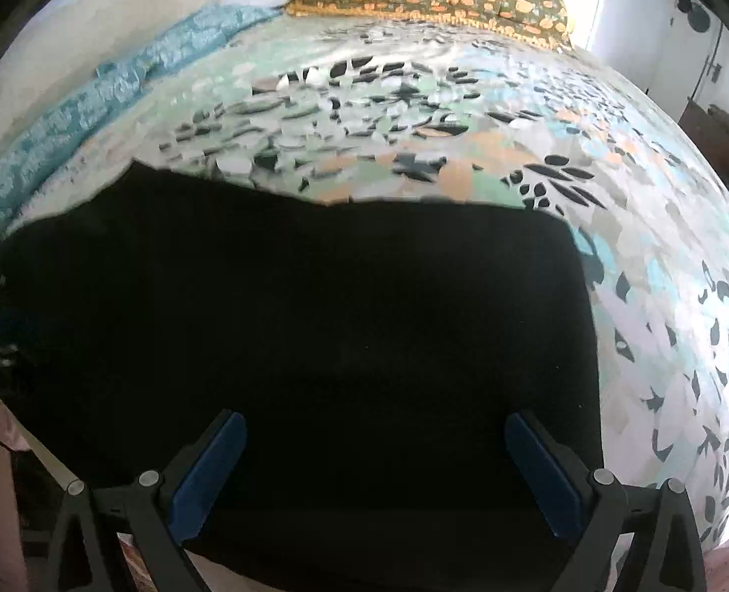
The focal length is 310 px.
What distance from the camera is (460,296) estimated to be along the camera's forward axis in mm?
129

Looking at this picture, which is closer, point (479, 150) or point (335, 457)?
point (335, 457)

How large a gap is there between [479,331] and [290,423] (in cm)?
8.6

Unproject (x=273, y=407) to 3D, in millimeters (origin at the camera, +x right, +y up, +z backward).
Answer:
(-37, -44, -113)

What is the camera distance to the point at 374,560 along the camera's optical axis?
0.268 ft

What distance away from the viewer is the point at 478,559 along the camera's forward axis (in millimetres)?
77

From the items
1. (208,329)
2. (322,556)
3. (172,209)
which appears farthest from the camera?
(172,209)

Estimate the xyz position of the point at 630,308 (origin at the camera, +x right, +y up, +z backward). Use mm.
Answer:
(169, -4, -141)

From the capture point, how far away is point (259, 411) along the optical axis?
11.3cm

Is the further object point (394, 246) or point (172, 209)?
point (172, 209)

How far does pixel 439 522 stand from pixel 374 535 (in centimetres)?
2.4

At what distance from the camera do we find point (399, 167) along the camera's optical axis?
215 mm

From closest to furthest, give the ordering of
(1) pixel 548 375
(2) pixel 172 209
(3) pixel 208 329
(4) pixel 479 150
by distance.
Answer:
(1) pixel 548 375 → (3) pixel 208 329 → (2) pixel 172 209 → (4) pixel 479 150

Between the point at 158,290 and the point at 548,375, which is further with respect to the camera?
the point at 158,290

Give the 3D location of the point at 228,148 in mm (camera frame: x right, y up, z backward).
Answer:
(-139, 154, -266)

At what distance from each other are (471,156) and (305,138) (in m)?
0.15

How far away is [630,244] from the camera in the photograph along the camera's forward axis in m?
0.17

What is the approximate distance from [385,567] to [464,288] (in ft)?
0.40

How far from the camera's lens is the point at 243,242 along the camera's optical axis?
0.15 metres

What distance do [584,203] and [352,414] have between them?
0.775 feet

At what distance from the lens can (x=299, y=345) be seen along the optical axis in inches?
4.93

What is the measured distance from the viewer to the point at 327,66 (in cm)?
37.6

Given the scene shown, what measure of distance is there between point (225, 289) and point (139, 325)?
5.8 centimetres
